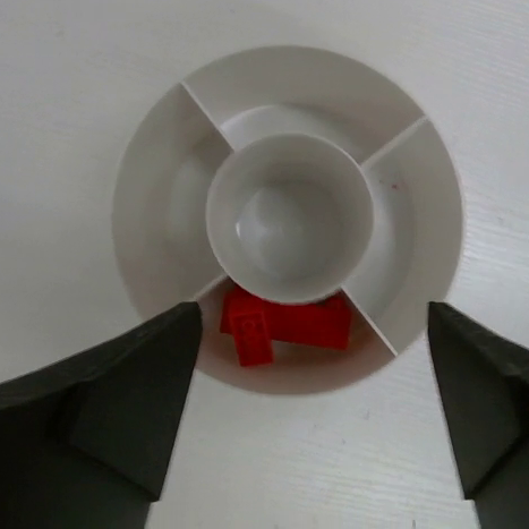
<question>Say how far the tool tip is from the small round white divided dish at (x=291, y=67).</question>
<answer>11.2 cm</answer>
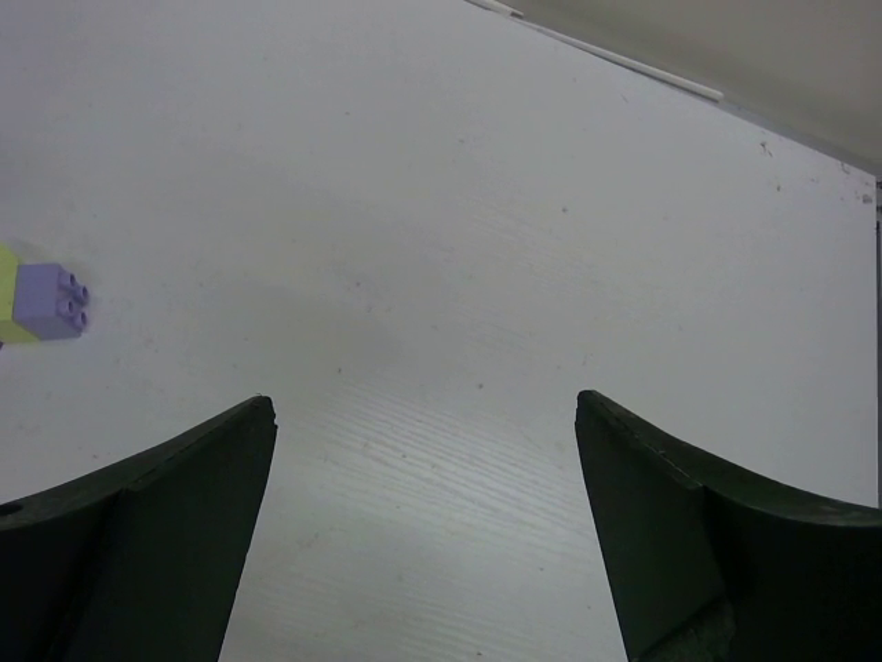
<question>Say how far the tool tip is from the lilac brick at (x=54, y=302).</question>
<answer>24.0 cm</answer>
